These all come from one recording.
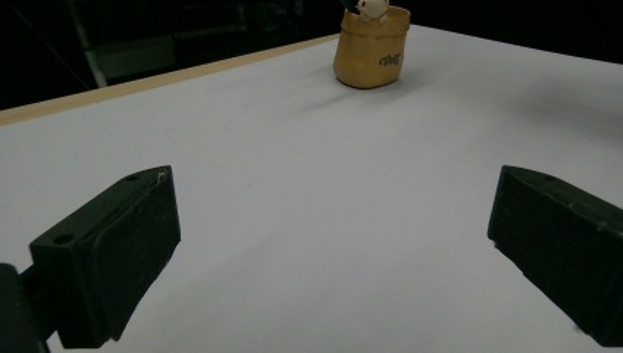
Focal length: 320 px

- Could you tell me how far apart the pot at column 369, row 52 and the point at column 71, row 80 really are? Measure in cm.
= 167.6
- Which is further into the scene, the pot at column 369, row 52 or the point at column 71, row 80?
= point at column 71, row 80
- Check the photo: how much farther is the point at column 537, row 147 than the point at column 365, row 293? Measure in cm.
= 11.6
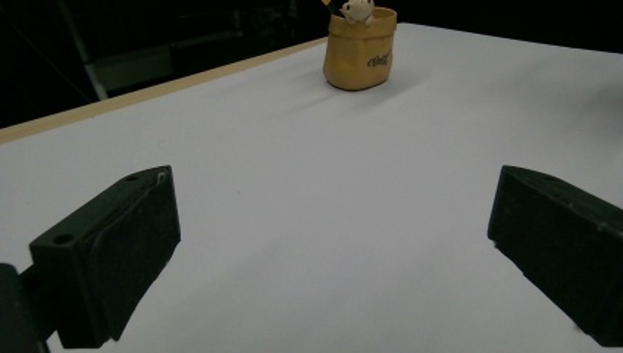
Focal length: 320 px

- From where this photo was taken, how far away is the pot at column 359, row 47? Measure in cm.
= 34.8
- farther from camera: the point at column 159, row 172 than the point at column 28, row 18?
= no
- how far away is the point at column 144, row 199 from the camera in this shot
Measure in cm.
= 7.8
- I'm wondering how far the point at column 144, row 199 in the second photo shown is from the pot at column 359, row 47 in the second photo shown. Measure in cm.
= 32.1
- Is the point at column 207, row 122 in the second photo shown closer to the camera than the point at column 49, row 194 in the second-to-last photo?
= no
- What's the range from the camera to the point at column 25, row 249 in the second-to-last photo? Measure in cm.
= 18.3
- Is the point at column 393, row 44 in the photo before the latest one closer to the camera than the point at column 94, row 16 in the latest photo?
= yes
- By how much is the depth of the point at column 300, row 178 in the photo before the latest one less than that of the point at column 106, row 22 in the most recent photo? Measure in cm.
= 104.2
